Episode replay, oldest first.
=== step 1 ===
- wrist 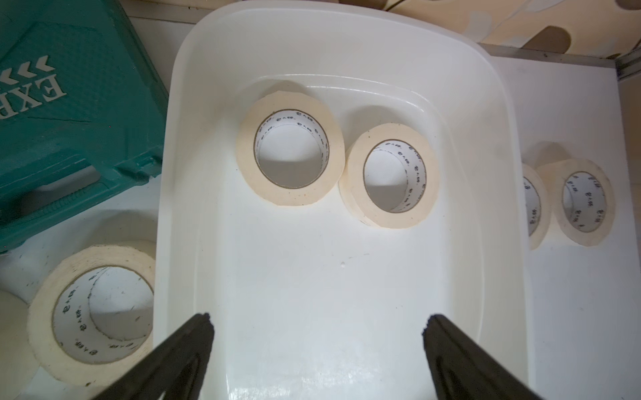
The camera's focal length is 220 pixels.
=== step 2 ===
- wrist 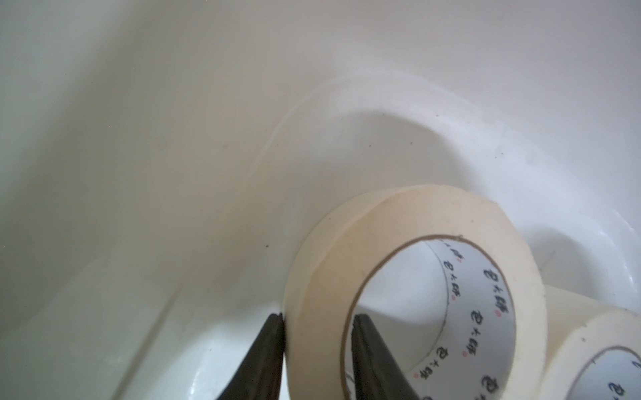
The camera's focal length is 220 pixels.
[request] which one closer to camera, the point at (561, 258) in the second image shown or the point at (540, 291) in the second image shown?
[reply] the point at (540, 291) in the second image shown
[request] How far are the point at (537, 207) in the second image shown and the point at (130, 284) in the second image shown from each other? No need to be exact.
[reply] around 23 cm
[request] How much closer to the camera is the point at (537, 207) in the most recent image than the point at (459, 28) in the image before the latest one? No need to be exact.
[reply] 18 cm
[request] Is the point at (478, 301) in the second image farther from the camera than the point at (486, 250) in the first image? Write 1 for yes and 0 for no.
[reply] 0
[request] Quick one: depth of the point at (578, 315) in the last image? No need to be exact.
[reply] around 11 cm
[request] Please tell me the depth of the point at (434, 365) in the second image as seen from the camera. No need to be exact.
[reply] around 11 cm
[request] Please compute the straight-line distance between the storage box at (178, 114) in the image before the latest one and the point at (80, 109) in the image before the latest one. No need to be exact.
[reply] around 10 cm
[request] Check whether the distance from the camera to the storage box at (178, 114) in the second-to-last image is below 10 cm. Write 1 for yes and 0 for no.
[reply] 0
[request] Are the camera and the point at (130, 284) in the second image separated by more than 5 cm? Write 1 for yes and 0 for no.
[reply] 1
